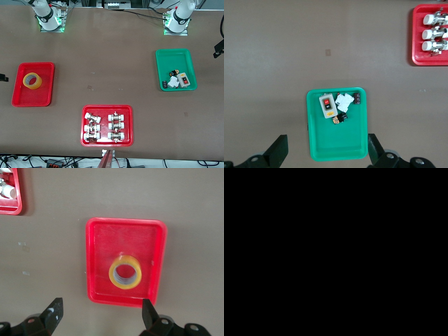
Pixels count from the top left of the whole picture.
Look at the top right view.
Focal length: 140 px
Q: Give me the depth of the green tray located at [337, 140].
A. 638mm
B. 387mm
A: A
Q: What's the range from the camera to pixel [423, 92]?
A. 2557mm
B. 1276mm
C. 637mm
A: C
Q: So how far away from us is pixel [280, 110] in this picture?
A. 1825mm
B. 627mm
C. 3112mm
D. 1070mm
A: B
